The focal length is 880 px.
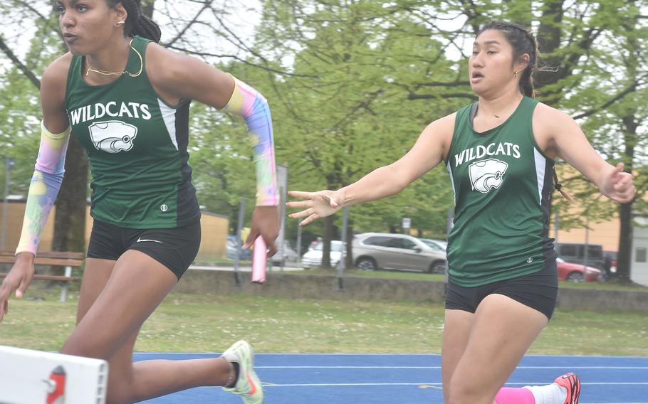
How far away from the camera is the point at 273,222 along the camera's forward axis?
12.1ft

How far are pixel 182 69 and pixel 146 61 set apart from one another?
18 cm

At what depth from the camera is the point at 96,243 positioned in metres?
3.99

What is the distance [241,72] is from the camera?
16781mm

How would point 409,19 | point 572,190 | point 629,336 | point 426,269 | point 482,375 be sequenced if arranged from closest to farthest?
point 482,375 → point 629,336 → point 409,19 → point 572,190 → point 426,269

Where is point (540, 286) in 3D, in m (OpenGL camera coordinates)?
(0.93, -0.36, -3.79)

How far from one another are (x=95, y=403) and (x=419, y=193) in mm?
29658

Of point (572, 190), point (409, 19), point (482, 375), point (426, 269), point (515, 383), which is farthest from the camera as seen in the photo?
point (426, 269)

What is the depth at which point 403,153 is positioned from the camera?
17.7m

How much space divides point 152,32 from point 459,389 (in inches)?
84.7

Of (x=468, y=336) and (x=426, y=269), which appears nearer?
(x=468, y=336)

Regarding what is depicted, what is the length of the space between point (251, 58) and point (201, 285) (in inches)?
182

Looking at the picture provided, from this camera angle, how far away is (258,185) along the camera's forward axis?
3.78m

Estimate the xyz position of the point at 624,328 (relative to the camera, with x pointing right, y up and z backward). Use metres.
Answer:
(5.34, -2.25, -15.72)

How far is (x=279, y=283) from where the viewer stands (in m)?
17.8

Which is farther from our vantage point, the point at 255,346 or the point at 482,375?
the point at 255,346

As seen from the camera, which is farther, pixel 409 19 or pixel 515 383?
pixel 409 19

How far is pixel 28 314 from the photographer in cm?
1214

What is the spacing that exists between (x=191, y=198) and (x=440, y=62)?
13.5 meters

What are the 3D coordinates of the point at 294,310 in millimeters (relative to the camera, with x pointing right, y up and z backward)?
(-517, -1901, -15453)

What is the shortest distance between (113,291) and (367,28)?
14.6 m

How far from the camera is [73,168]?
648 inches

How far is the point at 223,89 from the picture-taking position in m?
3.82
